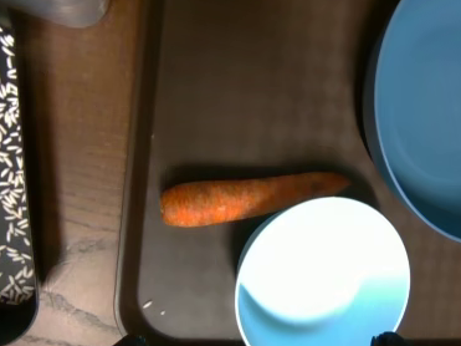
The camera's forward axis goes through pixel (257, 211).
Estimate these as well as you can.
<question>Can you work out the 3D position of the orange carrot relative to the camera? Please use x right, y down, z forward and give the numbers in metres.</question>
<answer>-0.006, -0.007, 0.257</answer>
